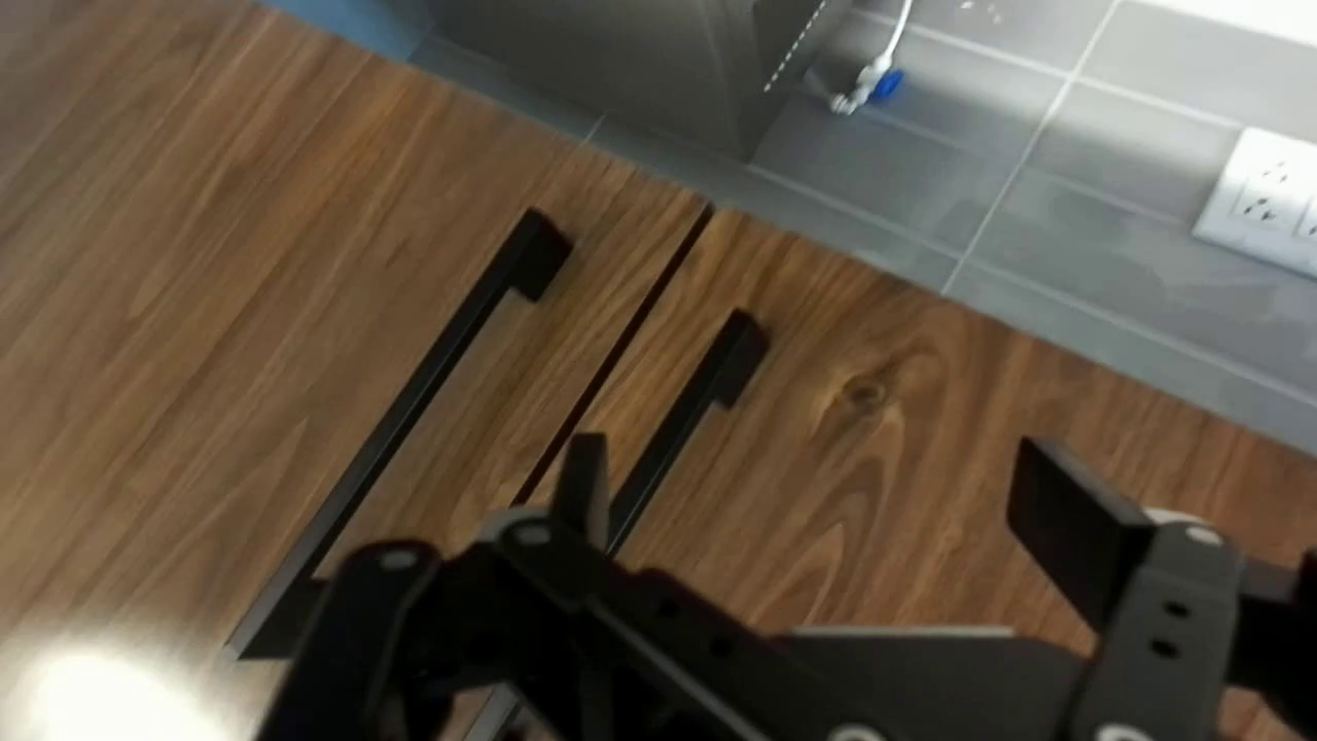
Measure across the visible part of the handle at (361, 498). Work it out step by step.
Physical size ≈ 21.4 cm
Edges: (250, 658), (553, 225)
Size in the image = √((553 - 250)² + (658 - 225)²) = 528 px
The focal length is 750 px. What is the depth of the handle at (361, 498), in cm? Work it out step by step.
Depth = focal length · physical size / size in the image = 750 · 21.4 / 528 = 30.4 cm
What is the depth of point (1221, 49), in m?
0.69
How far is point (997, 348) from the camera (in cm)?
28.9
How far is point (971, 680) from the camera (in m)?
0.09
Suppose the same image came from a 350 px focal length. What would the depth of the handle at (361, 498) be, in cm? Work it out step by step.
Depth = focal length · physical size / size in the image = 350 · 21.4 / 528 = 14.2 cm
